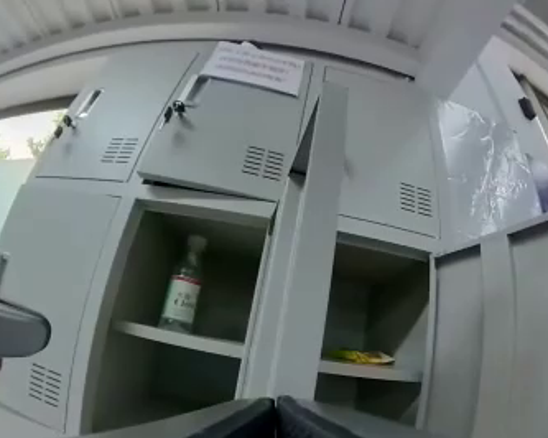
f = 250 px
How far does the point at (183, 260) lie from the point of view of this shot? A rough figure will do. Use a full sentence.
=> Along the camera's viewing axis, the point at (183, 260) is 20 inches out.
the camera and the point at (478, 201) less than 30 inches apart? Answer yes or no.
=> yes
Which lies at a shorter distance from the camera: the point at (298, 122) or the point at (76, 391)? Use a full sentence.
=> Of the point at (76, 391) and the point at (298, 122), the one nearer the lens is the point at (76, 391).
Checking: how far is the point at (407, 384) from my camera right now? A rough figure will do. Use a full sentence.
=> Along the camera's viewing axis, the point at (407, 384) is 16 inches out.
What is the true 3D distance from the point at (120, 256) to the point at (298, 122)? A rough figure will do. Use a full sentence.
=> In the real scene, the point at (120, 256) and the point at (298, 122) are separated by 17 inches, point to point.
From the camera, how far is the point at (341, 224)? A rough figure will do. Use a full sentence.
=> The camera is separated from the point at (341, 224) by 16 inches.
Give the depth of the point at (120, 256) relative to the camera. A rough figure will do. Use a full sentence.
=> The range from the camera to the point at (120, 256) is 15 inches.
How far is the point at (76, 391) away from the point at (341, 224)? A rough figure will do. Use a full sentence.
=> The distance from the point at (76, 391) to the point at (341, 224) is 20 inches.
